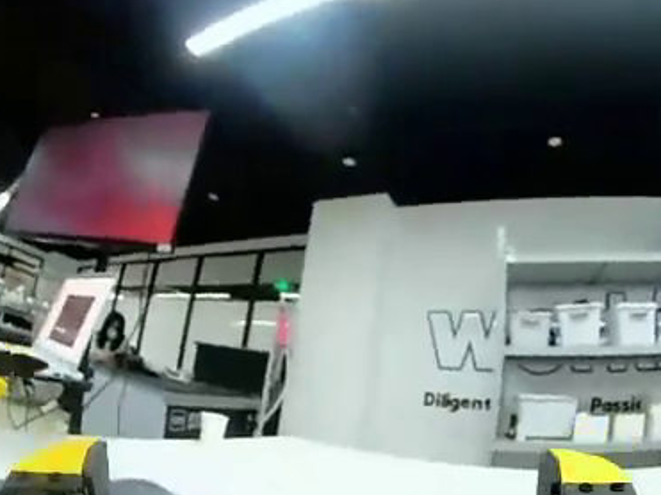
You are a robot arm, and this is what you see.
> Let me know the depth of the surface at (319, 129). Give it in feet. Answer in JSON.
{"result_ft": 8.9}
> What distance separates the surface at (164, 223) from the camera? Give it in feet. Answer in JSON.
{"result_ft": 2.4}
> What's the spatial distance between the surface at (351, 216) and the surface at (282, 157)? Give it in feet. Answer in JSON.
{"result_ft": 2.7}
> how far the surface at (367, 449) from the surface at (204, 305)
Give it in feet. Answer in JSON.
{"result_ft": 9.9}
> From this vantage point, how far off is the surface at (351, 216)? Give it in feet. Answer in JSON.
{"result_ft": 11.2}
